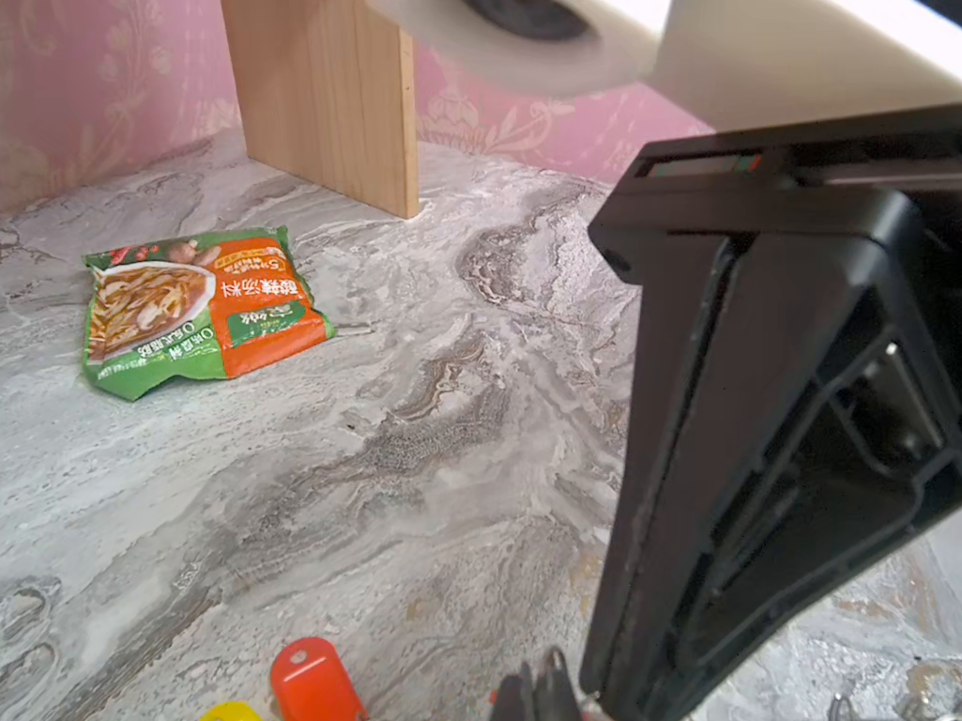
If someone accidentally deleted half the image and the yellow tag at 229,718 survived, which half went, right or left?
right
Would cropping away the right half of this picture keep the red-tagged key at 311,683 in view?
yes
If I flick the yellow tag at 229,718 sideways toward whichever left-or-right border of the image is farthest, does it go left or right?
right
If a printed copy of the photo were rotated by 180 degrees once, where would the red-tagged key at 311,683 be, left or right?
right
